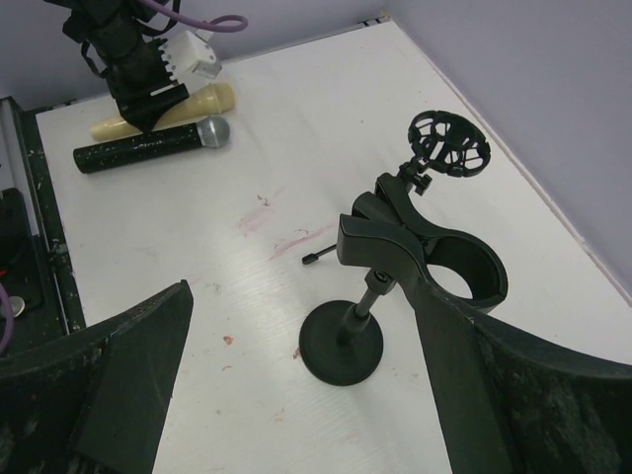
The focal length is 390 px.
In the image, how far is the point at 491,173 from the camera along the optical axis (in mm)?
654

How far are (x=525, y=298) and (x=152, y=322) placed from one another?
1.863 feet

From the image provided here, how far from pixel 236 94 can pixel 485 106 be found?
0.451 metres

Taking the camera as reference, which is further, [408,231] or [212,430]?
[212,430]

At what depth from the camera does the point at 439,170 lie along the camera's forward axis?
0.417m

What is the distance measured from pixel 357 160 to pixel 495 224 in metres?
0.242

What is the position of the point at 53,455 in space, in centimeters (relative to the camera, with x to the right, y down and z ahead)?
(-5.0, 4.1, 7.3)

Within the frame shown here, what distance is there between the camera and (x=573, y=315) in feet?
1.808

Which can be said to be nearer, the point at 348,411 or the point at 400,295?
the point at 348,411

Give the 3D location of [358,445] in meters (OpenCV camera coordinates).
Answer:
(0.048, 0.246, 0.459)

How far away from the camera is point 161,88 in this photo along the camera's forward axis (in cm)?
54.0

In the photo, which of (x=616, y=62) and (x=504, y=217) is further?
(x=504, y=217)

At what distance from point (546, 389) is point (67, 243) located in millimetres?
621

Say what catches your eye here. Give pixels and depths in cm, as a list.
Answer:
- black stand (341, 346): 50.0 cm

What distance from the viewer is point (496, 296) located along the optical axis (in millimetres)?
201

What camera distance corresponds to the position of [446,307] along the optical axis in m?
0.112

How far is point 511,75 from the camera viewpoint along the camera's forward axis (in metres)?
0.629

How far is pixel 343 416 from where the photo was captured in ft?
1.548
